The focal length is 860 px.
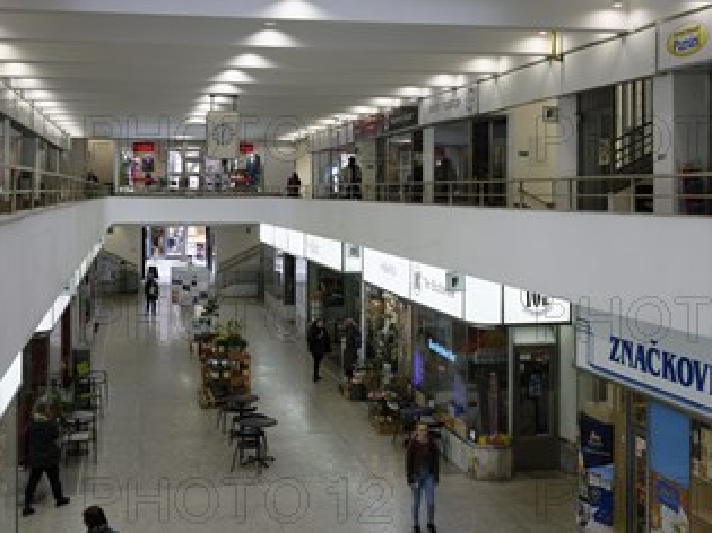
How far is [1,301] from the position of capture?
5.54 m

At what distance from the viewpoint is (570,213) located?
8619 millimetres

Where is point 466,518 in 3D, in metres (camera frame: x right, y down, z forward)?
(1.43, 3.28, 11.61)

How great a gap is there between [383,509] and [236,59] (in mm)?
8143

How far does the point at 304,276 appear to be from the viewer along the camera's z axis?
27.4 metres

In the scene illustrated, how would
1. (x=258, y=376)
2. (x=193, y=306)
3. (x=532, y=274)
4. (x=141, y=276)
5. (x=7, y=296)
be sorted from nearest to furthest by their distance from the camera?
(x=7, y=296) → (x=532, y=274) → (x=258, y=376) → (x=193, y=306) → (x=141, y=276)

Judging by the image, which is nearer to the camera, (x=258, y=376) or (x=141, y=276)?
(x=258, y=376)

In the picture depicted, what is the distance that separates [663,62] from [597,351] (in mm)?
4096

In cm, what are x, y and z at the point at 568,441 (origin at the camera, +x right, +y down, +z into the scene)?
(329, 270, 1382)

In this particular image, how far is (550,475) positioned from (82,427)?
734cm

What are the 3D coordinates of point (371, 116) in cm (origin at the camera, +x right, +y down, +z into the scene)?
(48, -467, 2629)

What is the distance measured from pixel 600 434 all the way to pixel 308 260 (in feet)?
52.6

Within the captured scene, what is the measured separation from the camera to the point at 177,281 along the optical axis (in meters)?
35.1

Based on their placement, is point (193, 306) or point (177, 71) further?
point (193, 306)

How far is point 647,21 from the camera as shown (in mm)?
11573

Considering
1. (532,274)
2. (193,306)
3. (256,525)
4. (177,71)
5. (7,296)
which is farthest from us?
(193,306)

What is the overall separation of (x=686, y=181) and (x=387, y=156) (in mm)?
14422

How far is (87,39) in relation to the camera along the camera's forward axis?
38.6 feet

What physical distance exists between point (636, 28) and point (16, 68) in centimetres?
1128

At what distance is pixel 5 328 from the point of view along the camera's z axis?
5776 millimetres

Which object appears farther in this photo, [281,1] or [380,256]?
[380,256]

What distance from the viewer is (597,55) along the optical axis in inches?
504

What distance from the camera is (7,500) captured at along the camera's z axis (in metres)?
9.10
